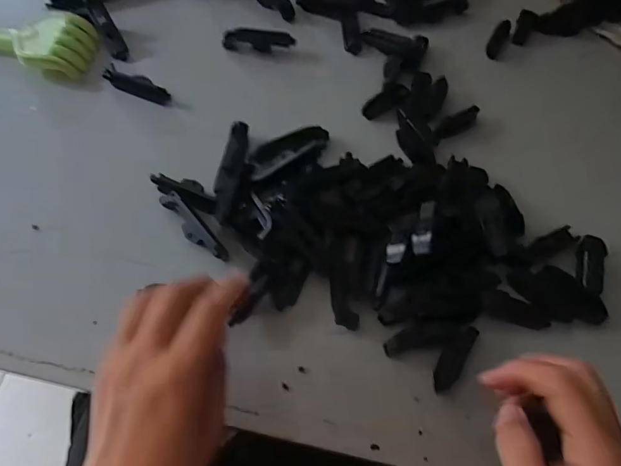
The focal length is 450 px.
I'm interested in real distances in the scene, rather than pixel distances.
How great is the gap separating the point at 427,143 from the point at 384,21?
17.9cm

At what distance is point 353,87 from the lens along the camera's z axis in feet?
1.48

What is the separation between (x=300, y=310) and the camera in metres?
0.34

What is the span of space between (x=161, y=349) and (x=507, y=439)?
19.0 cm

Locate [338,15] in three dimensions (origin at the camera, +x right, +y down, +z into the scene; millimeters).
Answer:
(31, -244, 510)

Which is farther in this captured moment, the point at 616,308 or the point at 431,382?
the point at 616,308

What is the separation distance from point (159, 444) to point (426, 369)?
186mm

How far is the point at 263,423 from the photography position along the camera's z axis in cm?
29.2

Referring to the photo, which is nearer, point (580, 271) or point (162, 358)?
point (162, 358)

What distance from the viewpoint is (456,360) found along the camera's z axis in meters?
0.32

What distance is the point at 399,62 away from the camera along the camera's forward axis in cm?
46.6

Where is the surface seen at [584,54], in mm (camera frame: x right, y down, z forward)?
(301, -196, 519)

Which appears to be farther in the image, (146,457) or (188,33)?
(188,33)

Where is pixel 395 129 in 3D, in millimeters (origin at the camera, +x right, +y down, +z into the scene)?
(78, -96, 425)

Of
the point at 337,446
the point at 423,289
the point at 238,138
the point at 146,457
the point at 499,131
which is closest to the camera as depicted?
the point at 146,457

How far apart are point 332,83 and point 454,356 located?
0.927 ft

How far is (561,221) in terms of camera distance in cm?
38.7

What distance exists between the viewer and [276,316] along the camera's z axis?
0.33m

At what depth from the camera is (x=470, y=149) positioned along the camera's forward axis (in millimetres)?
420

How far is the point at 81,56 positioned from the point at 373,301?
36.6cm

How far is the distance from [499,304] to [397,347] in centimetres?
8.5

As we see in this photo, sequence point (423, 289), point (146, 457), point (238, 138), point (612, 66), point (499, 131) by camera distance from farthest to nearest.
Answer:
1. point (612, 66)
2. point (499, 131)
3. point (238, 138)
4. point (423, 289)
5. point (146, 457)

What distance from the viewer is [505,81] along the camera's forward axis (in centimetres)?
48.4
